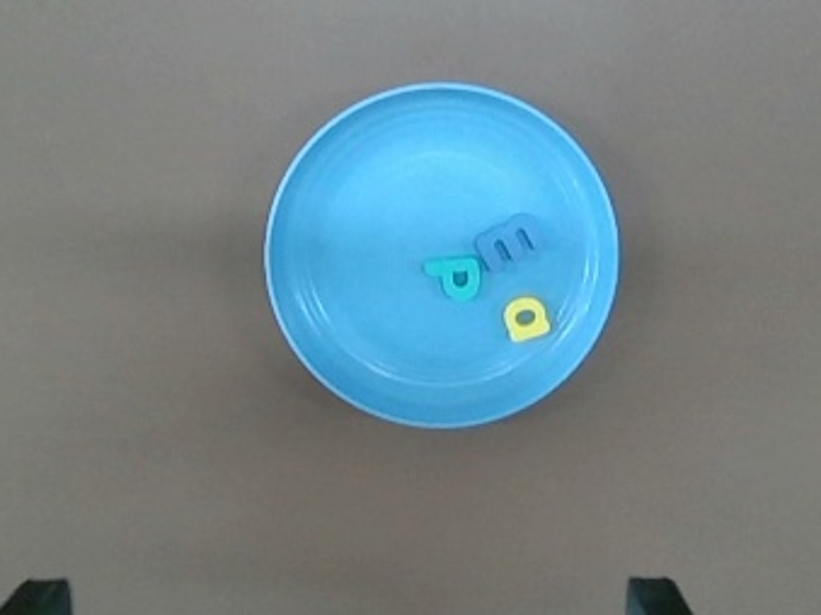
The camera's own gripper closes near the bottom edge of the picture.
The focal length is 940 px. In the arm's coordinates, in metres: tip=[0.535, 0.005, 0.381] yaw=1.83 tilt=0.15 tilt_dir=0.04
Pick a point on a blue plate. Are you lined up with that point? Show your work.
Blue plate: at (444, 236)
Where the gripper would land: (415, 194)
Error right in the picture ~ 0.015 m
Error up in the picture ~ -0.024 m
Picture right, in the arm's axes = (cos(yaw), sin(yaw)) = (cos(1.83), sin(1.83)) = (-0.256, 0.967)
Picture up, in the arm's axes = (-sin(yaw), cos(yaw)) = (-0.967, -0.256)
Move = error right * picture right + error up * picture up = 0.015 * (-0.256, 0.967) + (-0.024) * (-0.967, -0.256) = (0.019, 0.021) m
New position = tip + move = (0.535, 0.005) + (0.019, 0.021) = (0.554, 0.026) m
Length of the move = sqrt(0.019**2 + 0.021**2) = 0.028 m
Lined up (within 0.02 m)? 0.028 >= 0.02, so no
